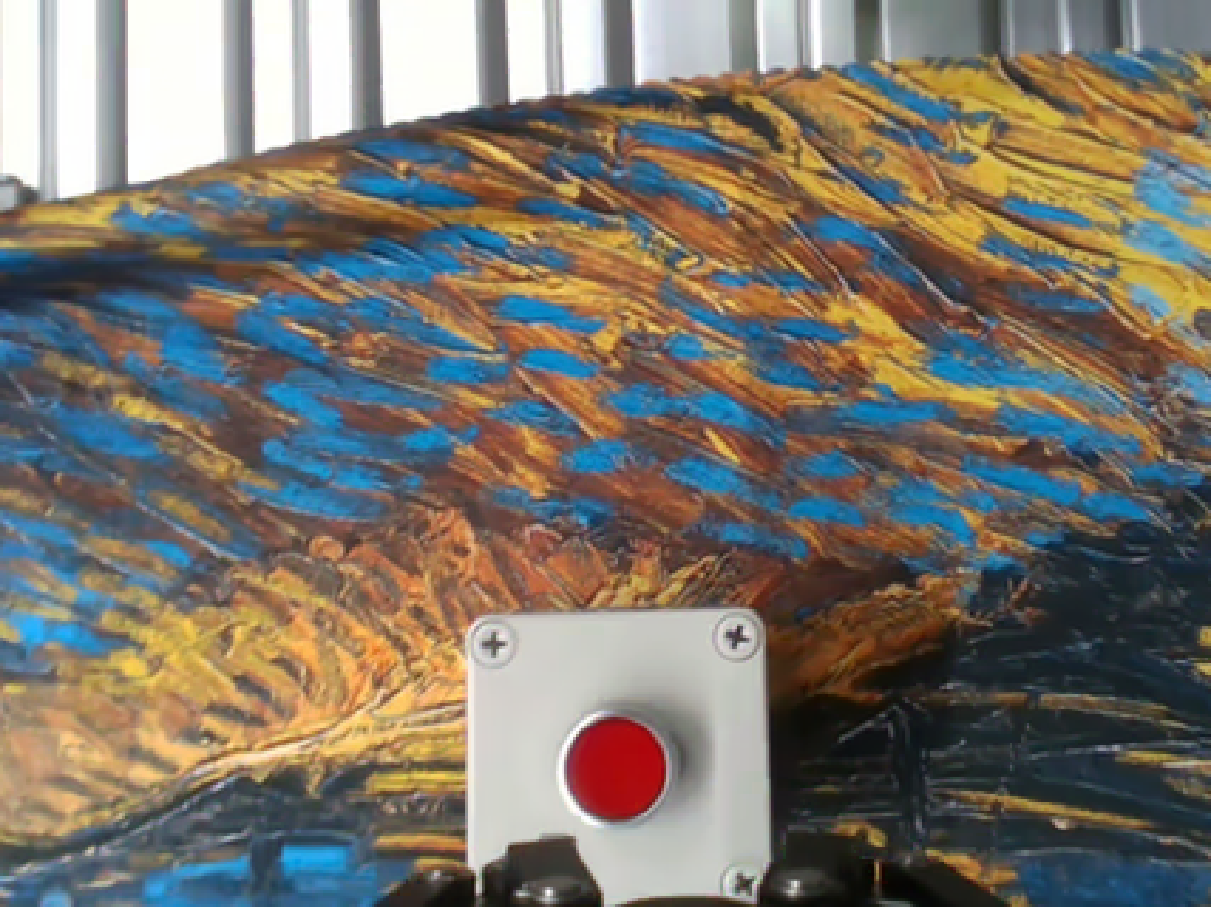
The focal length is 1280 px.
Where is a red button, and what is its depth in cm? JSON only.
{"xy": [616, 763], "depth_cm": 29.7}
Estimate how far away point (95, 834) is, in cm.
38.3
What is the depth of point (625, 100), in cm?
39.2
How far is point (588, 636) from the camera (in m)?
0.308
